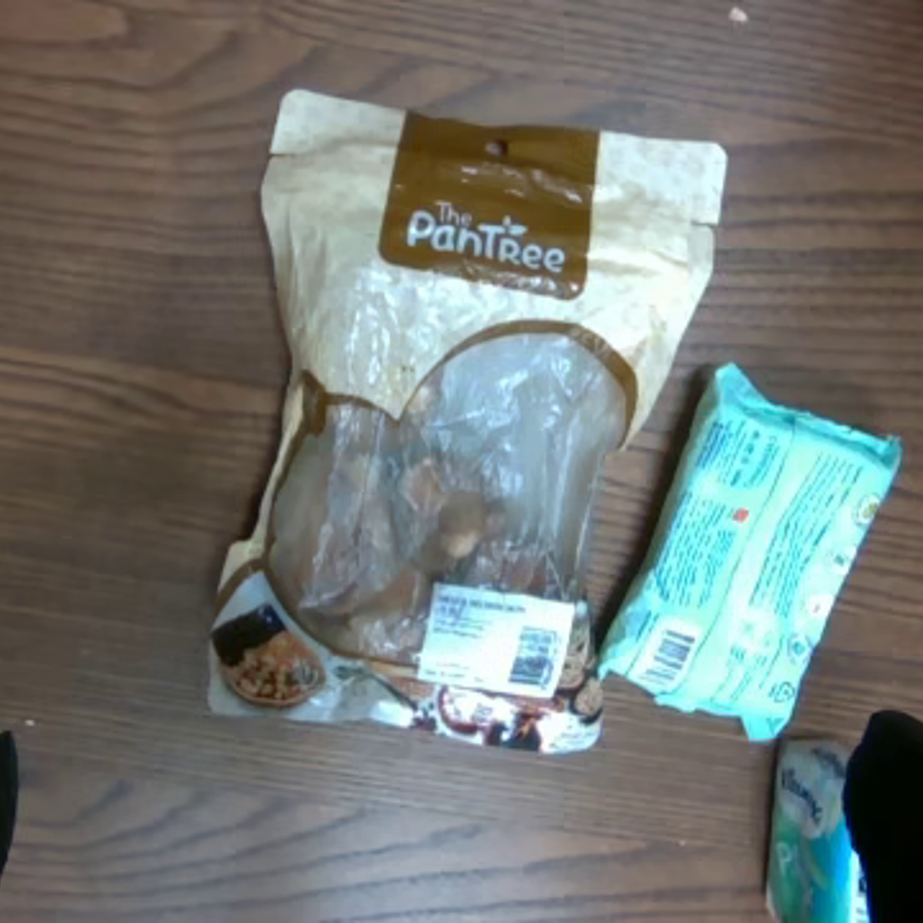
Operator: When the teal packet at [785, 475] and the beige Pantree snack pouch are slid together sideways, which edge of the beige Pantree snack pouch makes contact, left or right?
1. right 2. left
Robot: 1. right
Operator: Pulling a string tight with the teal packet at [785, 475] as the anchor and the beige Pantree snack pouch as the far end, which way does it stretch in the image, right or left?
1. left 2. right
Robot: 1. left
